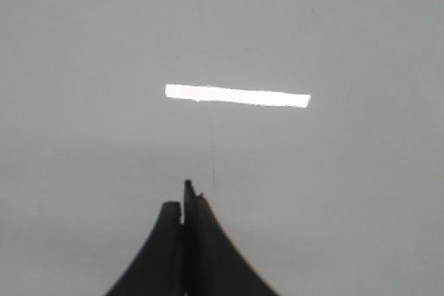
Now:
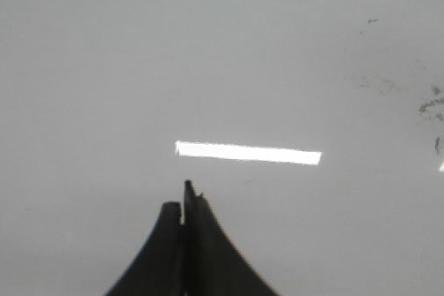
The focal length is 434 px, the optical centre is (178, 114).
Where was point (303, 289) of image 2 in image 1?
[306, 170]
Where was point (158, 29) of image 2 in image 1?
out of view
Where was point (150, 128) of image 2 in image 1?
out of view
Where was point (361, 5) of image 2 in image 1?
out of view
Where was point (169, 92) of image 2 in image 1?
out of view
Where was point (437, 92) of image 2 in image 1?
out of view
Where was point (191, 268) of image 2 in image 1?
on the gripper
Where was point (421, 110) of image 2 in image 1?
out of view
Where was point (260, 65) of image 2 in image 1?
out of view
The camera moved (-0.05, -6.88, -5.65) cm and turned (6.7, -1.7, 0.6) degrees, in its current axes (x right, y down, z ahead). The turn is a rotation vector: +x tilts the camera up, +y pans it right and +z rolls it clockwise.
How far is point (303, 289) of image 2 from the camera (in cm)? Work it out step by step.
Same point in image 1: (306, 170)
Lens distortion: small
With the camera's turn undone = (306, 170) rotated by (-6.7, 1.7, -0.6) degrees = (324, 222)
Parallax in y = 222 - 289 = -67 px
Pixels from centre = 222 - 114 = 108 px
Depth = (focal length * move down - pixels from centre * move ahead) / parallax = (434 * (-6.88) - 108 * (-5.65)) / (-67) = (-2985.92 - (-610.2)) / (-67) = -2375.72 / (-67) = 35.5 cm
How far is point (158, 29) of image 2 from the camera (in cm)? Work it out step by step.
Same point in image 1: out of view, so can't triangulate
Depth by eye: about 40.3 cm
